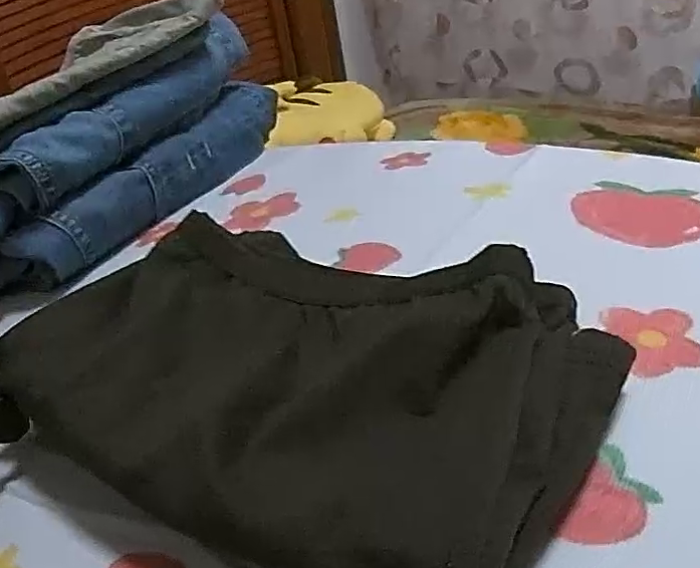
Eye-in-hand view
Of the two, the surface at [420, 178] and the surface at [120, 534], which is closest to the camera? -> The surface at [120, 534] is closest.
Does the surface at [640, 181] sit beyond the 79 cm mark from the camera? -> No
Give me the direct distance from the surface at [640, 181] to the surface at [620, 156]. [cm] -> Looks like 4.3 cm.
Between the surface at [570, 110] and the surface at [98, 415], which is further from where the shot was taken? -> It would be the surface at [570, 110].
